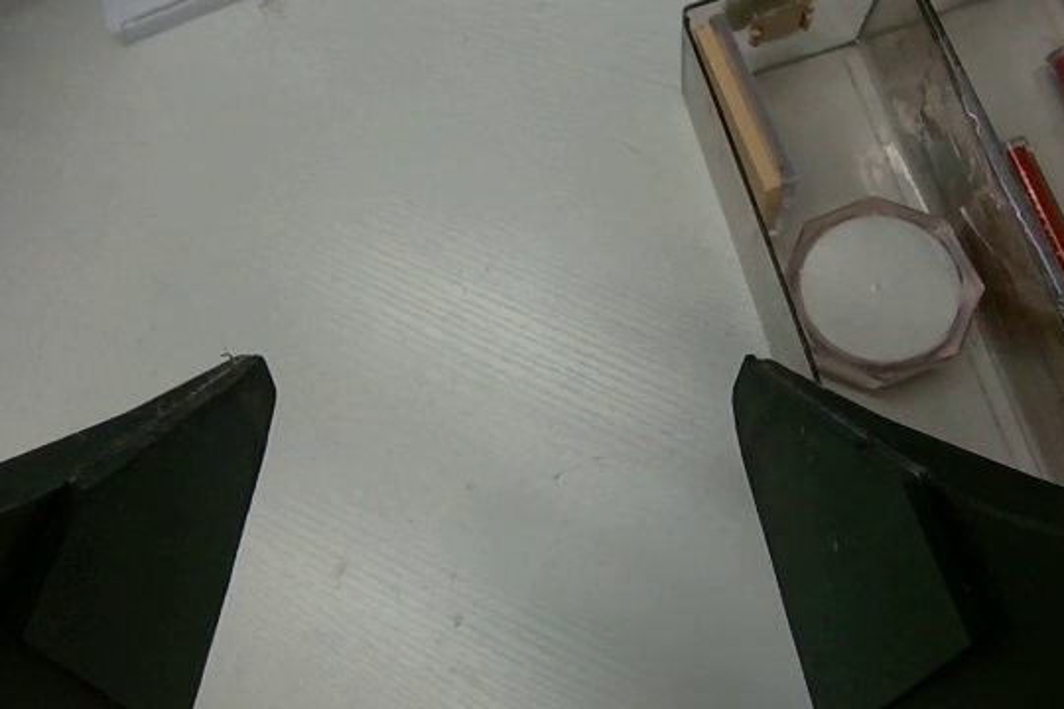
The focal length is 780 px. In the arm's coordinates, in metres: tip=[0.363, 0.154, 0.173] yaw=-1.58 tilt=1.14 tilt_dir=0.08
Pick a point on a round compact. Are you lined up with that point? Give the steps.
Round compact: pixel (883, 278)
Going straight down, the gripper lands at: (586, 431)
Error right in the picture: about 0.111 m
Error up in the picture: about 0.049 m
Picture right, in the arm's axes = (cos(yaw), sin(yaw)) = (cos(-1.58), sin(-1.58)) = (-0.009, -1.000)
Picture up, in the arm's axes = (-sin(yaw), cos(yaw)) = (1.000, -0.009)
Move = error right * picture right + error up * picture up = 0.111 * (-0.009, -1.000) + 0.049 * (1.000, -0.009) = (0.048, -0.111) m
New position = tip + move = (0.363, 0.154) + (0.048, -0.111) = (0.411, 0.043) m
Distance to move = sqrt(0.048^2 + (-0.111)^2) = 0.121 m
Lined up (within 0.02 m)? 0.121 >= 0.02, so no
